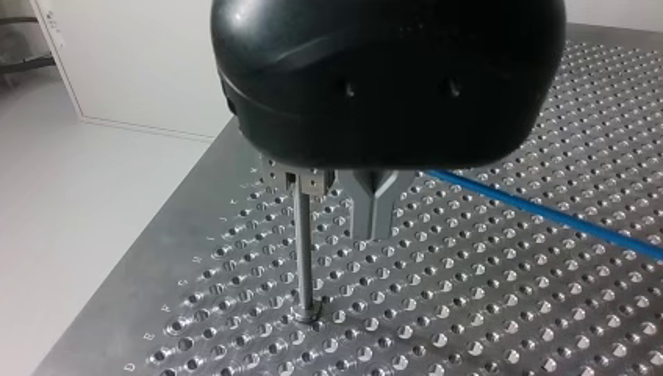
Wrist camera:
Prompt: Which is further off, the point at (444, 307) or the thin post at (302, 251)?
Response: point at (444, 307)

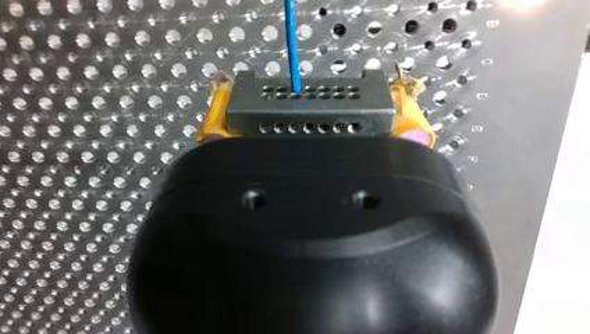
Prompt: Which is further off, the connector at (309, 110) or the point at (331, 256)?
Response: connector at (309, 110)

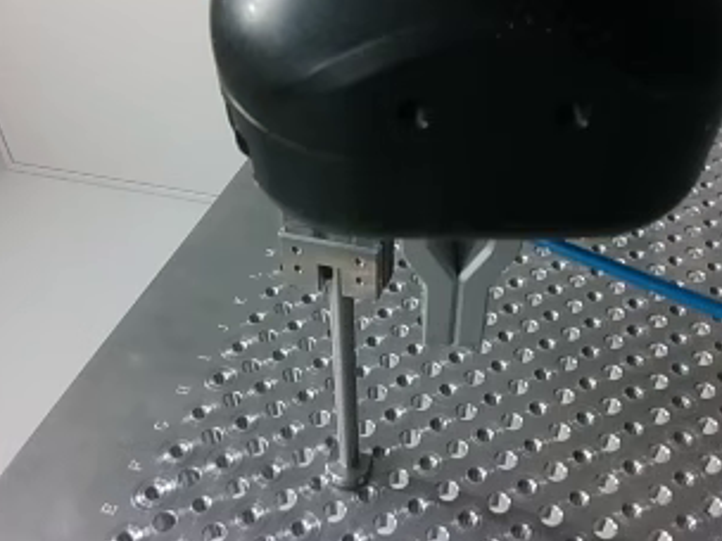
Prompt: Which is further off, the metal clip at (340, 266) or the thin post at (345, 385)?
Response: thin post

